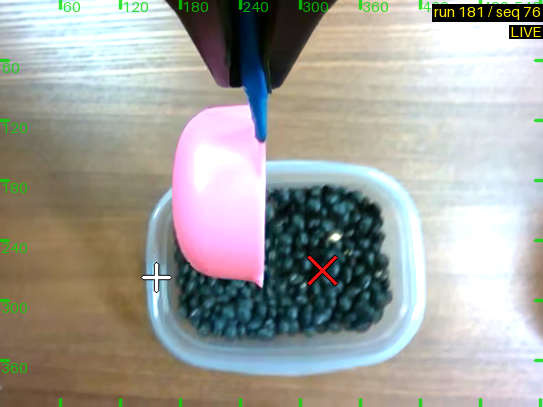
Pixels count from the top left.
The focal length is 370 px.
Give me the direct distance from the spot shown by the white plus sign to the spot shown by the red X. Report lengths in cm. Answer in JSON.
{"estimate_cm": 10.3}
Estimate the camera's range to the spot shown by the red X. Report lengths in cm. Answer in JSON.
{"estimate_cm": 23.6}
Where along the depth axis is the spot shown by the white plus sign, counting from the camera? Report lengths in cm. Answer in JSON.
{"estimate_cm": 21.3}
